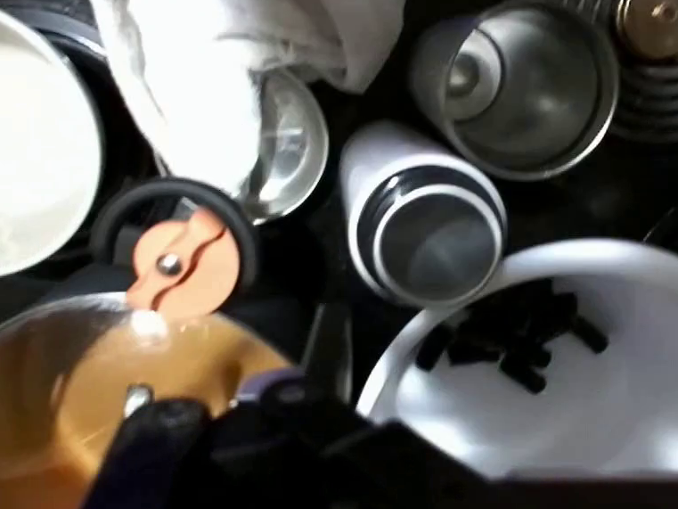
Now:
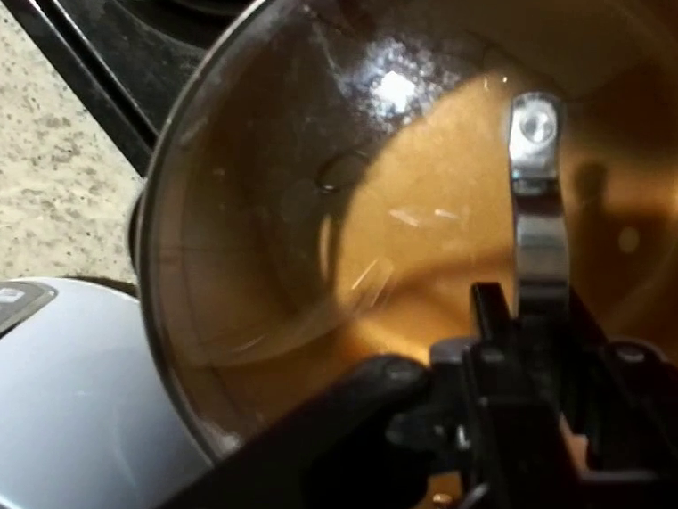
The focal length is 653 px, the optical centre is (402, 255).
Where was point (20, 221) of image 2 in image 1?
out of view
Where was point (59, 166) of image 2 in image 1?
out of view
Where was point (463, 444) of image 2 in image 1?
on the gripper
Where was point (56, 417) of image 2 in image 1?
out of view
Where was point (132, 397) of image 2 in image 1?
out of view
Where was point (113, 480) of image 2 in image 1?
out of view
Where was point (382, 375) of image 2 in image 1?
on the gripper
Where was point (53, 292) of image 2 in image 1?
out of view
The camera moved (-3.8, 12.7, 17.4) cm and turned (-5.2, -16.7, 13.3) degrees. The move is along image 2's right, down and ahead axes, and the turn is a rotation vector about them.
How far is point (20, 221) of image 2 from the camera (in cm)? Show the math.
In image 1: out of view, so can't triangulate
Depth: about 44.8 cm
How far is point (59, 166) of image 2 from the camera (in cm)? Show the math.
In image 1: out of view, so can't triangulate
Depth: about 43.1 cm
